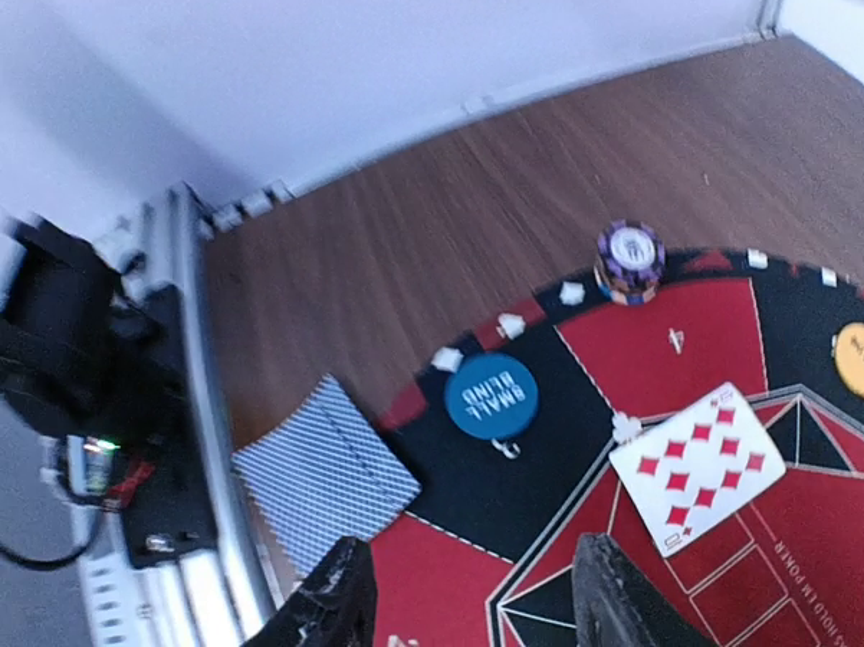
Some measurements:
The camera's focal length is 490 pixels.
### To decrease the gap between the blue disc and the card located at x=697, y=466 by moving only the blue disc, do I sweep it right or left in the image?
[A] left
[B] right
[B] right

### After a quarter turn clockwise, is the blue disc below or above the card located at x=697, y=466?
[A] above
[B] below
[A] above

